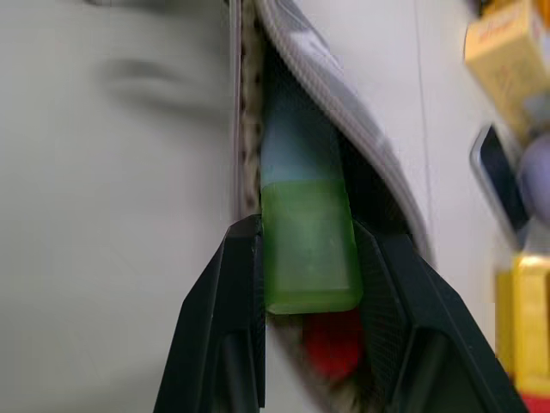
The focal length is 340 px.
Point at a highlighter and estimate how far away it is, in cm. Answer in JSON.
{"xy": [308, 232], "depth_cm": 8.9}
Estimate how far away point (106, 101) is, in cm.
13.9
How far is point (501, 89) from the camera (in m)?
0.398
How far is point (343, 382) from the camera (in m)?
0.089
